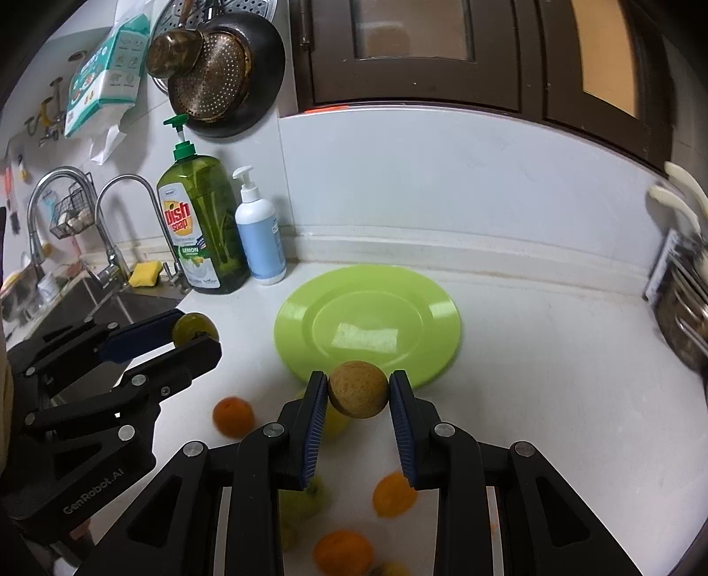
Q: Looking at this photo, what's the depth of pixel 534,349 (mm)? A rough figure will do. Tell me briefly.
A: I'd say 285 millimeters.
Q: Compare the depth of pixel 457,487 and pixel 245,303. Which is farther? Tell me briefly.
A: Pixel 245,303 is further away.
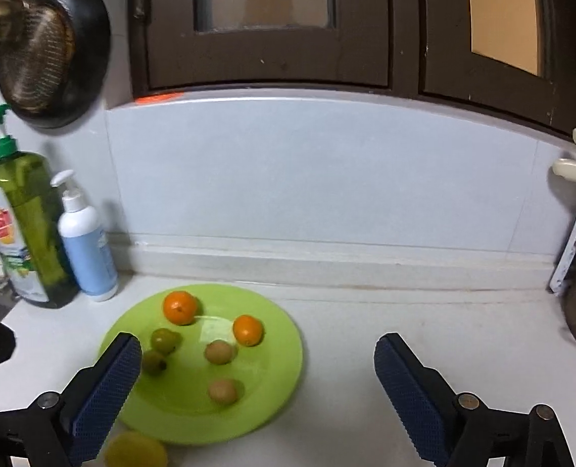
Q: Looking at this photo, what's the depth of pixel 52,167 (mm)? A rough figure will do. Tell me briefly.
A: I'd say 373 millimeters.
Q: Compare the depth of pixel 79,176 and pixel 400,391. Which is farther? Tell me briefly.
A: Pixel 79,176 is further away.
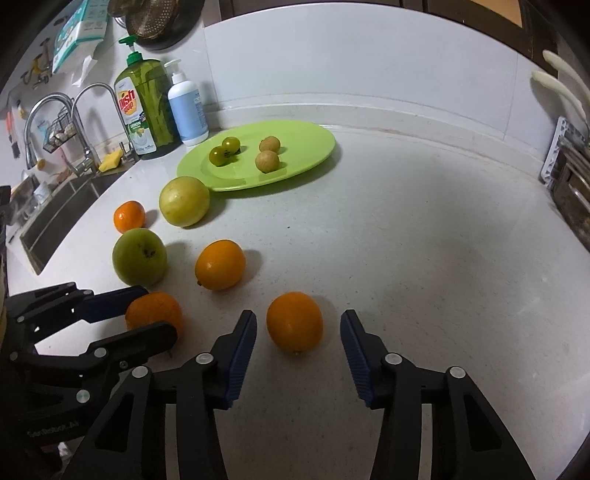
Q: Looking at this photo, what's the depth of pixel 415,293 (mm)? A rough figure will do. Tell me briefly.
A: I'd say 147 millimeters.
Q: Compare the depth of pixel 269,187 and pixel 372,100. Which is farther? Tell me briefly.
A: Pixel 372,100 is further away.
